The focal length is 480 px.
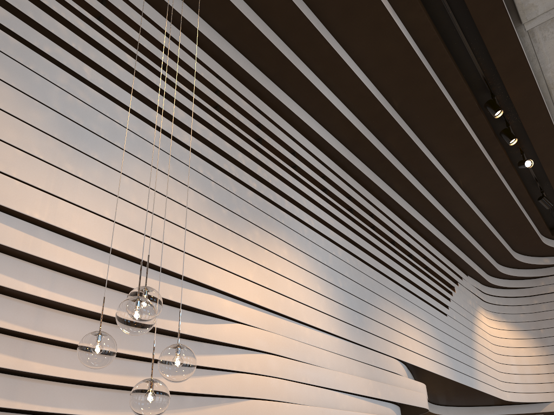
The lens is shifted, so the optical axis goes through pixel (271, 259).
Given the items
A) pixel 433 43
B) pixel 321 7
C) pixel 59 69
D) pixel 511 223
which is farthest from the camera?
pixel 511 223

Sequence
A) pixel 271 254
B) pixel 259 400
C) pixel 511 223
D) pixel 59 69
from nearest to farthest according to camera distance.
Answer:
pixel 59 69 → pixel 259 400 → pixel 271 254 → pixel 511 223

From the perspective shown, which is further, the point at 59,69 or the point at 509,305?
the point at 509,305

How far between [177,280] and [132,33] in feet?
6.38

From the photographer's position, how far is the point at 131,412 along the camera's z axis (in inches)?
119

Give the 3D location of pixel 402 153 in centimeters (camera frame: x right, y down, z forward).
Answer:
(178, -143, 646)

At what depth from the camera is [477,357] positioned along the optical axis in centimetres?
829

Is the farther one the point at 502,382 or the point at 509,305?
the point at 509,305

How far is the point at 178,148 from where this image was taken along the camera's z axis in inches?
141

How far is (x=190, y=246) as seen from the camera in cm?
336

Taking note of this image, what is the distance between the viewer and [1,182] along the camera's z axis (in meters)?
2.41

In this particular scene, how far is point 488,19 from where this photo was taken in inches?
197

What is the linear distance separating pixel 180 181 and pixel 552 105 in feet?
18.3

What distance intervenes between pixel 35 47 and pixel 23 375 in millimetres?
1908

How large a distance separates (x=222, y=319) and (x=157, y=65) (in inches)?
79.6

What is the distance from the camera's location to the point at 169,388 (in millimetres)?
3163

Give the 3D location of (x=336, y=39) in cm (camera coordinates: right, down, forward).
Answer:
(68, -229, 497)

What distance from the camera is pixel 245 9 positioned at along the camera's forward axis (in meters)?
4.31

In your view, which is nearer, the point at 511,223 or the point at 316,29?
the point at 316,29

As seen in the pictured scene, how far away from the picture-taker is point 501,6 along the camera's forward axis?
4.87m

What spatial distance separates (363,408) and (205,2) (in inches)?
157

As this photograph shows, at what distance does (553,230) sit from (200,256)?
8.77 metres

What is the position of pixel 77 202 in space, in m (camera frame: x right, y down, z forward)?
(-1.11, -0.32, 2.73)
